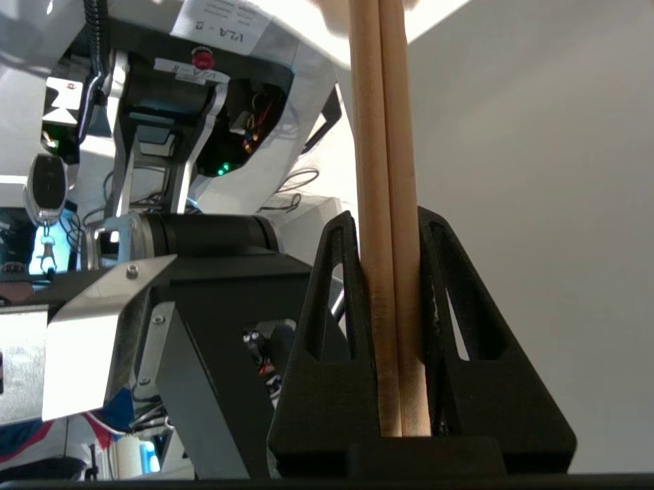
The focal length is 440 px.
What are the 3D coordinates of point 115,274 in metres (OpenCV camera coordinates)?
(-0.184, 0.026, 0.391)

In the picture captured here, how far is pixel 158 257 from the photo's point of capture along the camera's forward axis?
0.460 m

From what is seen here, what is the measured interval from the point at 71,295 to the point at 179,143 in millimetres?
413

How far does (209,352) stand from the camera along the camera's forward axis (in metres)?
0.369

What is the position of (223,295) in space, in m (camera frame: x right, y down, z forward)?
(-0.097, 0.048, 0.419)

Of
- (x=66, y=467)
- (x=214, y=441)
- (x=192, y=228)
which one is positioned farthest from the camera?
(x=66, y=467)

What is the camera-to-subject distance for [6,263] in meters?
1.202

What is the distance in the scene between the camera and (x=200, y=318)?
39.2 cm

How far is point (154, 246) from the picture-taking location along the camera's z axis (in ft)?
1.522

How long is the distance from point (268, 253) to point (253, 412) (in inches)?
7.89

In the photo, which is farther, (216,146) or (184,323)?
(216,146)

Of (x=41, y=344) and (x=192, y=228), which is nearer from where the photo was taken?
(x=41, y=344)

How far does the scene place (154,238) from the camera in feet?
1.539

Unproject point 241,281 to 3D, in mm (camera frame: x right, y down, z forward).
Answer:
(-84, 36, 443)

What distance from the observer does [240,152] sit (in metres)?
0.806

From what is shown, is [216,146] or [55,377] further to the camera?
[216,146]

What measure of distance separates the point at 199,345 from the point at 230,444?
0.086 metres

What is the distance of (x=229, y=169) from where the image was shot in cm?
81.2

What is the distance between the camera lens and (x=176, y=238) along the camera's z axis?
47.8cm

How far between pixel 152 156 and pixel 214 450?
508mm

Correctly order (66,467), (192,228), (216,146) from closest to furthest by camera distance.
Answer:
(192,228) → (216,146) → (66,467)

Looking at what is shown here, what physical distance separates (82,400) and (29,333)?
0.099 meters

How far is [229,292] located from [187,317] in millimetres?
52
